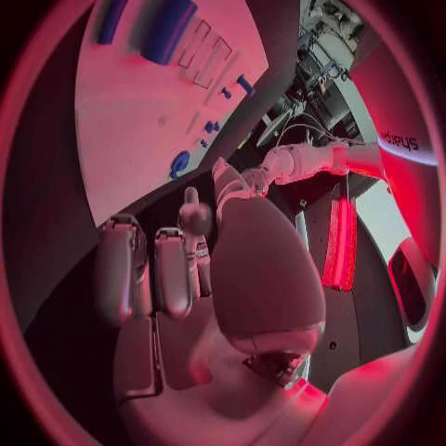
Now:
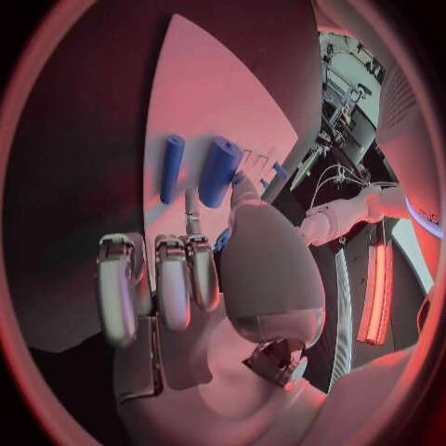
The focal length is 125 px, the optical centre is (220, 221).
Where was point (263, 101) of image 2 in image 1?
out of view
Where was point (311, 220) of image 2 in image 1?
[275, 154]
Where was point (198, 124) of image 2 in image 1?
out of view
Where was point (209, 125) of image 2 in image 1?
out of view
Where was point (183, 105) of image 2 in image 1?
out of view
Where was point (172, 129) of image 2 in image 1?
out of view
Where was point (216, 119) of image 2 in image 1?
out of view
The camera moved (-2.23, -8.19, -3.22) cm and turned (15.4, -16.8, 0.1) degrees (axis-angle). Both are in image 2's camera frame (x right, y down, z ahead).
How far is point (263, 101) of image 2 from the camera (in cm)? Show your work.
Same point in image 1: out of view, so can't triangulate
Estimated depth ≈ 12.3 cm
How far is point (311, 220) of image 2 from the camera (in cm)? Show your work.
Same point in image 1: (275, 154)
Lens distortion: too large to triangulate
Estimated depth ≈ 36.4 cm
